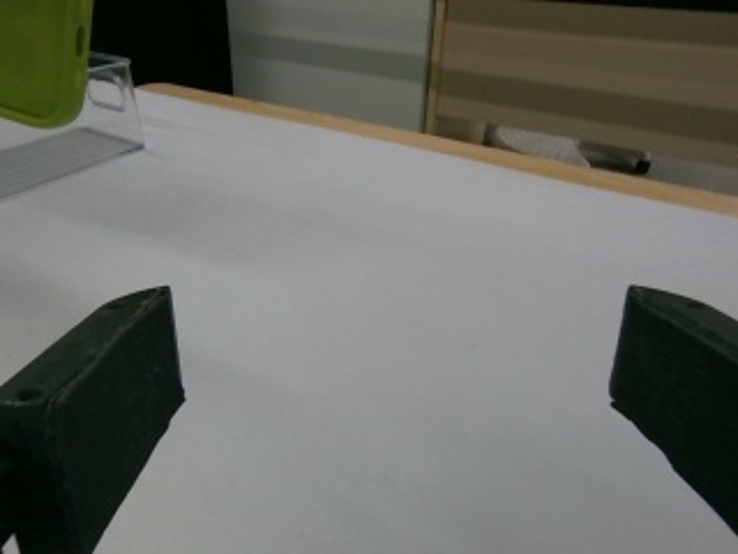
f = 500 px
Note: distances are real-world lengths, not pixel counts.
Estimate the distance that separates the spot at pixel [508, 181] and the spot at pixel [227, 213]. 213mm
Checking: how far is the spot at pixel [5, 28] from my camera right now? 194mm
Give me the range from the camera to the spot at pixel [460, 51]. 1403mm
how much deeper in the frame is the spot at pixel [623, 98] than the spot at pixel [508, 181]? 874mm
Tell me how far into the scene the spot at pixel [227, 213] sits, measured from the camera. 340mm
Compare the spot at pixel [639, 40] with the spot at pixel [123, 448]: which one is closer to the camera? The spot at pixel [123, 448]
